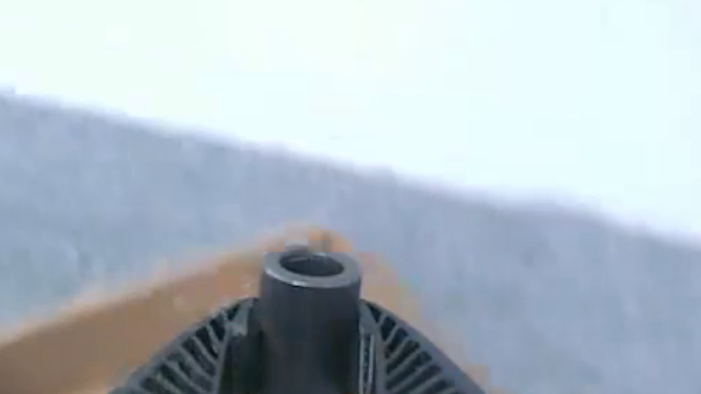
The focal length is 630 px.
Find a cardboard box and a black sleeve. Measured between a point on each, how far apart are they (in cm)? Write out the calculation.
Cardboard box: pixel (49, 375), depth ~ 21.6 cm
Black sleeve: pixel (301, 355), depth ~ 11.2 cm
Offset in the image plane ~ 9.9 cm
Depth offset = 21.6 - 11.2 = 10.4 cm
Distance = sqrt(offset in the image plane**2 + depth offset**2) = sqrt(9.9**2 + 10.4**2) = 14.4 cm
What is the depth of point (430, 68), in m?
0.340
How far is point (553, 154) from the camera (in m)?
0.362
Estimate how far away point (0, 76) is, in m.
0.377
